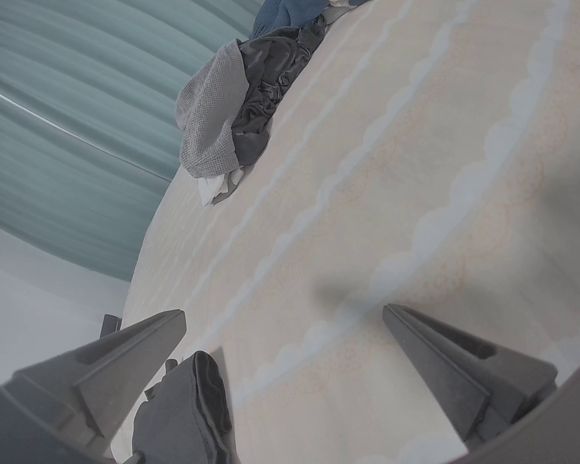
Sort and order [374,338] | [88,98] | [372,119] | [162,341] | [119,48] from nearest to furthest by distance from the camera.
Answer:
[162,341] → [374,338] → [372,119] → [119,48] → [88,98]

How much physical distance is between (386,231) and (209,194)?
10.26 inches

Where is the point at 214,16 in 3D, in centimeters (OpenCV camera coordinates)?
(-44.7, -127.3, 87.7)

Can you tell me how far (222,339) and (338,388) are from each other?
13.5cm

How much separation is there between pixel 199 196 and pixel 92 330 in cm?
288.4

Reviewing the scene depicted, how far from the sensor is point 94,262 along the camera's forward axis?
6.305 ft

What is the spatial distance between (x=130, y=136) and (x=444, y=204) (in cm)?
178.9

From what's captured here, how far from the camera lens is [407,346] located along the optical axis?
7.5cm

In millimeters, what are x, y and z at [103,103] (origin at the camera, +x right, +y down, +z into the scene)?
(-1263, -829, 1003)

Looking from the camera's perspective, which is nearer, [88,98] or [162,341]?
[162,341]

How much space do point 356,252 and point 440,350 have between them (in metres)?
0.071

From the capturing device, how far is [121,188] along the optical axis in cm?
148.7

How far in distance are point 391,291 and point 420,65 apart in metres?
0.153

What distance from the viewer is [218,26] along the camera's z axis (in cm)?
93.0

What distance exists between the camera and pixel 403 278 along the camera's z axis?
97mm

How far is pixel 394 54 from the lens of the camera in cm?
13.7

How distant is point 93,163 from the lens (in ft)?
4.125

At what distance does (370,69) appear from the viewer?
0.156 m

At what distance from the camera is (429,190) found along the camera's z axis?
0.321 feet

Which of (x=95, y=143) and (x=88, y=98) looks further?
(x=95, y=143)

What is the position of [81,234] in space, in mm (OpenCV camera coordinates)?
(-2078, 97, 1644)

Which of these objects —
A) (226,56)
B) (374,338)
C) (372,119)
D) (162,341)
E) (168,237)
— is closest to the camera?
(162,341)

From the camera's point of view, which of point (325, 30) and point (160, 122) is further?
point (160, 122)
